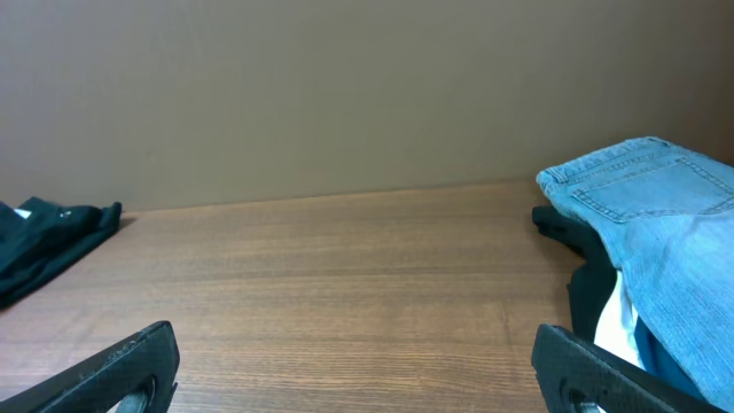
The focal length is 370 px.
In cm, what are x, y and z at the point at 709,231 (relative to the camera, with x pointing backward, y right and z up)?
(-32.7, 30.7, -2.3)

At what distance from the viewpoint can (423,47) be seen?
1.685ft

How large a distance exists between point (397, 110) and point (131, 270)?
1.457 feet

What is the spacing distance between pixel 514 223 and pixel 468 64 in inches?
8.98

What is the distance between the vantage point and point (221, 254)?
20.56 inches

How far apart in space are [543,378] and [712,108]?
2.115 feet

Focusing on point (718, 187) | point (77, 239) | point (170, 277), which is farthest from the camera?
point (77, 239)

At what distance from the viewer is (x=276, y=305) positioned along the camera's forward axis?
0.405 metres

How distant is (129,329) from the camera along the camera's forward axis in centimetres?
40.1

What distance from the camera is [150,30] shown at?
0.536 m

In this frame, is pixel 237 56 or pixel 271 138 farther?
pixel 271 138

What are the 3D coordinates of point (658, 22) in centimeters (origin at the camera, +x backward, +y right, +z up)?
(-47.2, 37.8, 23.5)

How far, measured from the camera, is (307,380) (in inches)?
12.29

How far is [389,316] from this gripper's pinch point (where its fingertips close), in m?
0.283

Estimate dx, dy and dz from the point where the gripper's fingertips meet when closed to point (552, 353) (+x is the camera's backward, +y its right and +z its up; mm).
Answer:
(7, 45, 0)

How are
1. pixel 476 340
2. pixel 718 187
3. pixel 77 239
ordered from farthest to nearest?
pixel 77 239 > pixel 718 187 > pixel 476 340

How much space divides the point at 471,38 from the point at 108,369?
53.9cm

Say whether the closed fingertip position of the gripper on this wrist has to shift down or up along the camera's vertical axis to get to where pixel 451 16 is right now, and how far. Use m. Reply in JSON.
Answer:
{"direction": "up", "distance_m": 0.285}

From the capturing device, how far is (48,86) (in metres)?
0.598

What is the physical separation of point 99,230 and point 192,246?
0.672ft

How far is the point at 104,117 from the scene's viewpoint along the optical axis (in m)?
0.616

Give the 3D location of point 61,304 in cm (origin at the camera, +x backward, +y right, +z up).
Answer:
(-46.3, -38.0, -12.5)

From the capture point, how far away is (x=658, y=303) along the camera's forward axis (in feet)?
0.953

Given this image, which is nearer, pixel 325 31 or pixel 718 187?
pixel 718 187

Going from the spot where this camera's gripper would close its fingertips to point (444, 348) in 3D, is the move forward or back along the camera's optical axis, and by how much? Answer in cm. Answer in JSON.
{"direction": "forward", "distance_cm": 22.8}

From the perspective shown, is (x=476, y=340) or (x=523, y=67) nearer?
(x=476, y=340)

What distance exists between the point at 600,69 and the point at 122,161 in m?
0.777
